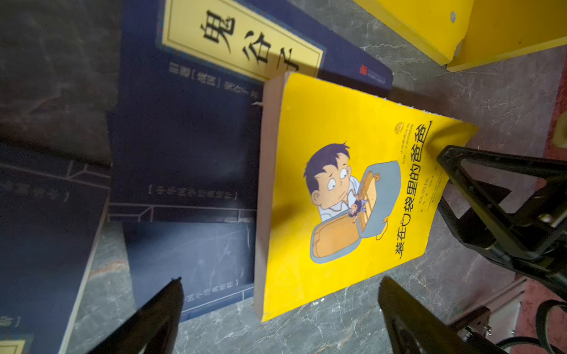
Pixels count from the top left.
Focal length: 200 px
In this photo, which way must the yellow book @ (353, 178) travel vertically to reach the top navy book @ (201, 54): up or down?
up
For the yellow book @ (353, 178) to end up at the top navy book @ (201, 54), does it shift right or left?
left
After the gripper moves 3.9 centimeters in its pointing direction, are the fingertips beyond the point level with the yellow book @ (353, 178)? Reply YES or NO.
NO
